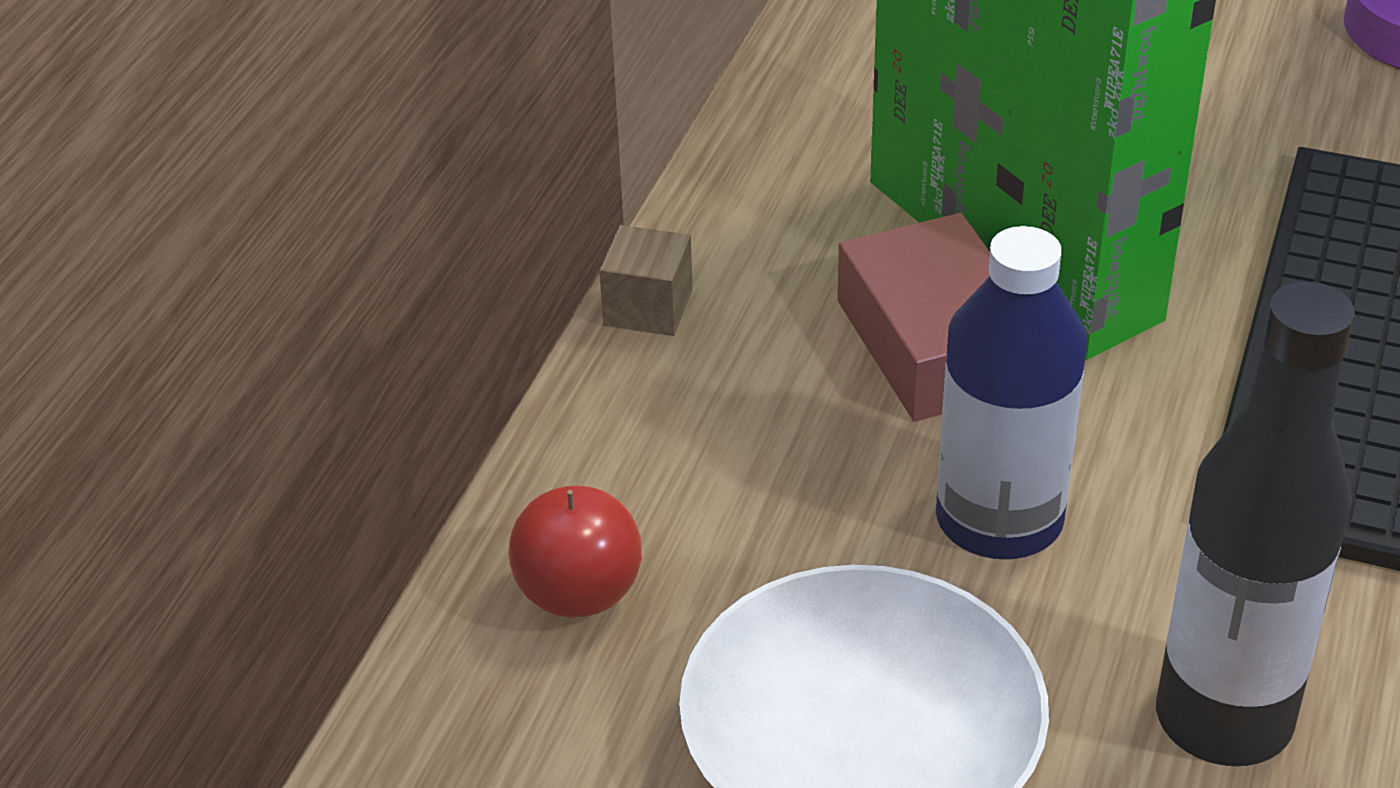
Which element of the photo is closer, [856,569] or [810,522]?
[856,569]

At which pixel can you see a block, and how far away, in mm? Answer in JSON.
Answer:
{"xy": [646, 280], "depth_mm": 1131}

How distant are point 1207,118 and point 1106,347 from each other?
22.0 cm

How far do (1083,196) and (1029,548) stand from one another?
17.8 centimetres

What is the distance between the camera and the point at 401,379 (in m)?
1.43

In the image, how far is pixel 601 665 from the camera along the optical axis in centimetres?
98.9

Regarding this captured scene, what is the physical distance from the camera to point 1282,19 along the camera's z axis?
4.453ft

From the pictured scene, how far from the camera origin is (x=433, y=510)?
5.020 feet

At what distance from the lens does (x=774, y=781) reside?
934mm

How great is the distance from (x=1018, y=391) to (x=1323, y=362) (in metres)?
0.18

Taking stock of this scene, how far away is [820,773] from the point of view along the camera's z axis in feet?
3.08

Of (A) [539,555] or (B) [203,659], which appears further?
(B) [203,659]

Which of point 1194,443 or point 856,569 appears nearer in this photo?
point 856,569

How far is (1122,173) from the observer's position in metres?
1.05

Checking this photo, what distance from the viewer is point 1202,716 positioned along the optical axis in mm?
926

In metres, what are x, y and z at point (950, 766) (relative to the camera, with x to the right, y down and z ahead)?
(0.107, 0.158, 0.938)

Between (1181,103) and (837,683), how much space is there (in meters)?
0.32

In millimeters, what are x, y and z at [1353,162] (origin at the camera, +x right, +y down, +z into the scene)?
(362, -128, 1221)
